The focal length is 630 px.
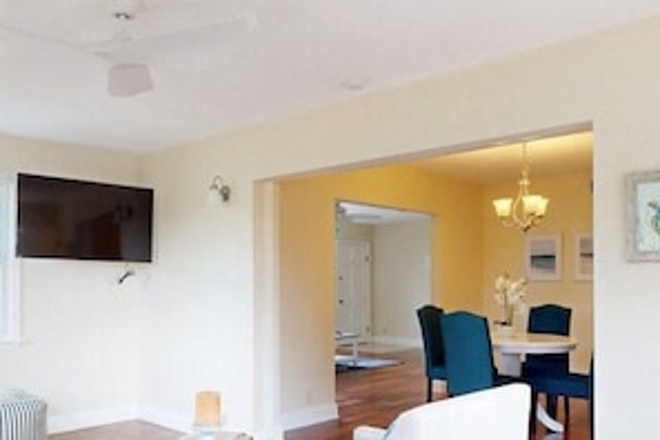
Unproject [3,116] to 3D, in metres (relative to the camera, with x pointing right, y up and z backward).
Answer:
(-2.26, 0.70, -4.27)

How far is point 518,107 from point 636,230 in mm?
840

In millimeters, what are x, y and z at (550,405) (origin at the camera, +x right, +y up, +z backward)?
(2005, -1725, -5788)

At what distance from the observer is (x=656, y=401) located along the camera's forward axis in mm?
2751

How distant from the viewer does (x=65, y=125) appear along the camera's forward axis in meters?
4.54

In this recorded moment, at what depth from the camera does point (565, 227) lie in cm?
761

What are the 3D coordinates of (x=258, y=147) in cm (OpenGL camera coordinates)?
(-53, 51, -461)

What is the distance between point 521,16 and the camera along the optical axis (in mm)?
2874

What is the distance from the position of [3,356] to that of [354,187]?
3320 mm

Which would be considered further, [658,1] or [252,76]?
[252,76]

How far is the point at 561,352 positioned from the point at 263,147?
2.65 m

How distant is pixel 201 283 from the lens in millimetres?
4983

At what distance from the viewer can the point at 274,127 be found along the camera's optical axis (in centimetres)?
451

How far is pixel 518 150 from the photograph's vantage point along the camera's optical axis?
6141mm

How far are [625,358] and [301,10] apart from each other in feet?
6.86

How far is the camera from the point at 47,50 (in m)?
3.09

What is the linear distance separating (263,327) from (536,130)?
7.78 feet

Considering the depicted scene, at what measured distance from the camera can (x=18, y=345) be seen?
4.71 meters

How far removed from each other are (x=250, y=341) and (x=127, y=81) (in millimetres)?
2399

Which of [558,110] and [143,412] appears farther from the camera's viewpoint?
[143,412]

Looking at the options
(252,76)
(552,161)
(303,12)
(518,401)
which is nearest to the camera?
(518,401)

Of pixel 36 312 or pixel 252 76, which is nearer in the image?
pixel 252 76

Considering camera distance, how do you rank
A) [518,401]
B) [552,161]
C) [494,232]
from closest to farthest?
[518,401], [552,161], [494,232]
